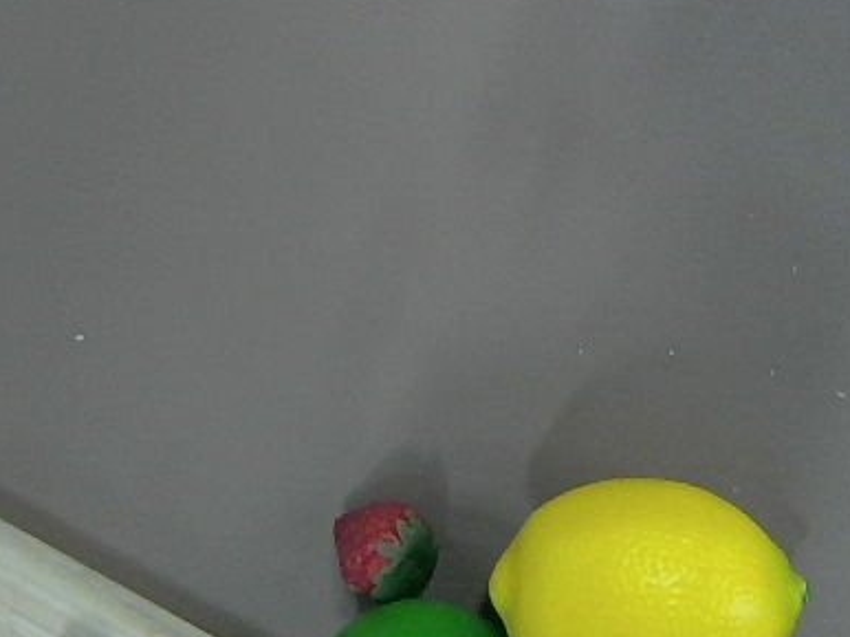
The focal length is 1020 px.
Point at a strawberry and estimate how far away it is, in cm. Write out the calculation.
Position in the image: (384, 541)
Edge pixels: (377, 504), (397, 599)
Size in the image = sqrt((397 - 377)**2 + (599 - 504)**2) = 97 px
True size ~ 3.0 cm
Distance from the camera = focal length * true size / size in the image = 1020 * 3.0 / 97 = 31.5 cm
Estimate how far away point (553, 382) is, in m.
0.351
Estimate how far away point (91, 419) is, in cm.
38.5
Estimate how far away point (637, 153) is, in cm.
35.3
